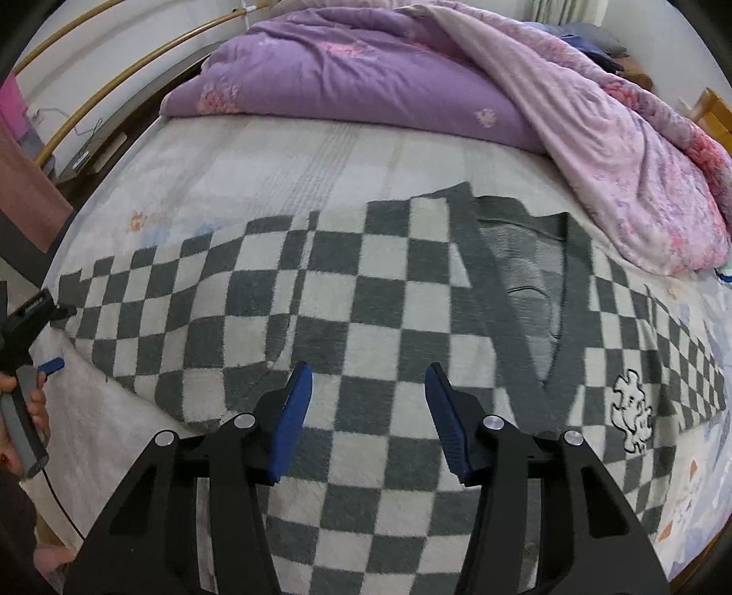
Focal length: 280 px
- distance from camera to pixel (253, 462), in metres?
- That's 0.064 metres.
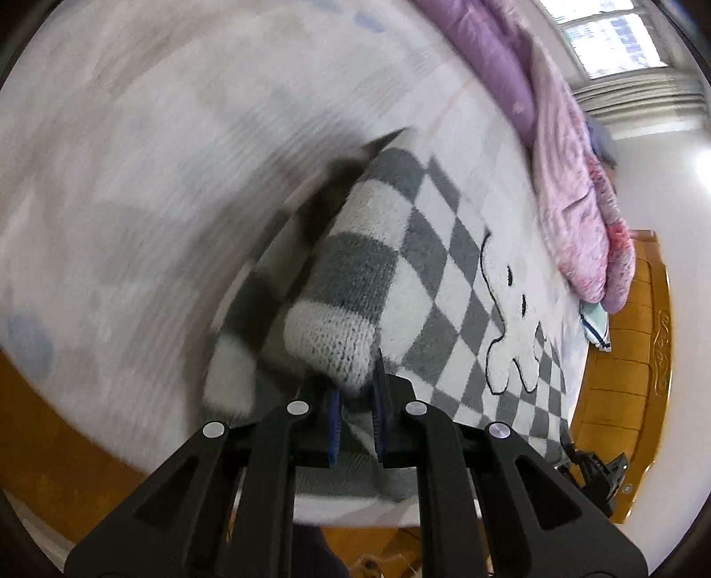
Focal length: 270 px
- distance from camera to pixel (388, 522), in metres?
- That's 0.168 metres.
